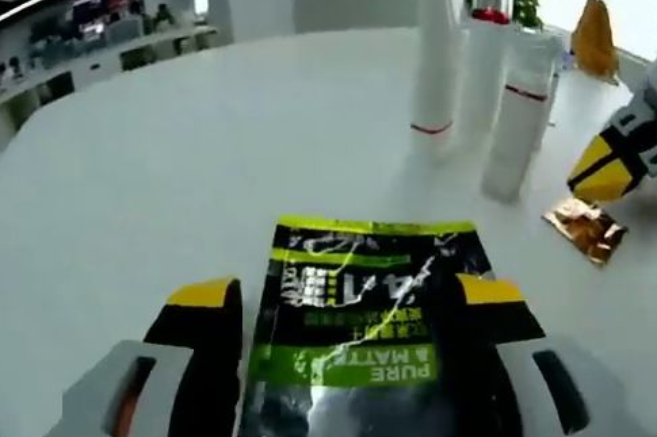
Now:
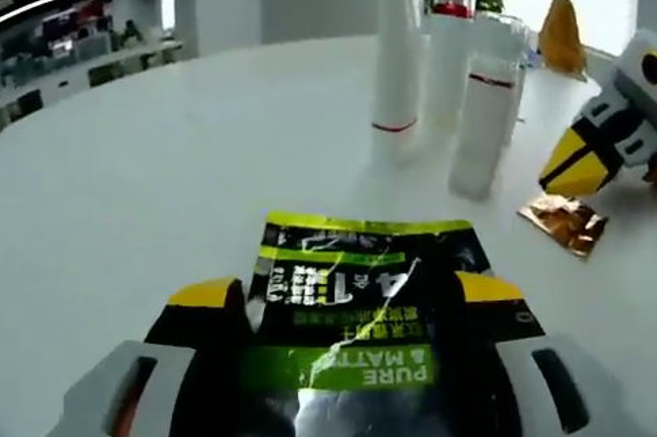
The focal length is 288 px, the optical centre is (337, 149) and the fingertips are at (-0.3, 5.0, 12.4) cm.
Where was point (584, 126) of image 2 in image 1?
[612, 134]
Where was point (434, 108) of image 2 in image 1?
[470, 110]
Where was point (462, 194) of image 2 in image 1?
[494, 196]
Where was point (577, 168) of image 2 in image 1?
[603, 173]
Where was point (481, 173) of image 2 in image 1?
[512, 177]
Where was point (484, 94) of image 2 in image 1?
[518, 104]
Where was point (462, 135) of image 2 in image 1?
[496, 137]
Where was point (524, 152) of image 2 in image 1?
[554, 155]
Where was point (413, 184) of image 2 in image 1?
[447, 185]
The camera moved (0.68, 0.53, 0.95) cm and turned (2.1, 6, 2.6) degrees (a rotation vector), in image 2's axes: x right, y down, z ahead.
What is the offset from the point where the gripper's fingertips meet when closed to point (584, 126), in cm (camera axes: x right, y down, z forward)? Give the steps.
Match in image 1: (612, 134)
Lens distortion: too large to triangulate
Depth ~ 15.3 cm
Right of the camera ~ 18.1 cm
Down from the camera ~ -1.7 cm
From the fingertips = (right, down, depth) - fingertips = (18.1, -1.7, 15.3) - (-0.3, 5.0, 12.4) = (18.4, -6.7, 2.9) cm
If I closed now, would that point be between the fingertips? no
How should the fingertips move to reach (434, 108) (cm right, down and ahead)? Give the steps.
Match in image 1: (470, 110)
Lens distortion: small
Corrected for the turn = (470, 110) rotated by (-2.1, -6, -2.6) degrees = (433, 117)
Shift in y = 117 - 108 = 9 px, too small to triangulate
Depth ~ 28.9 cm
Right of the camera ~ 10.1 cm
Down from the camera ~ -4.3 cm
From the fingertips = (right, down, depth) - fingertips = (10.1, -4.3, 28.9) - (-0.3, 5.0, 12.4) = (10.4, -9.3, 16.5) cm
If I closed now, would that point be between the fingertips? no
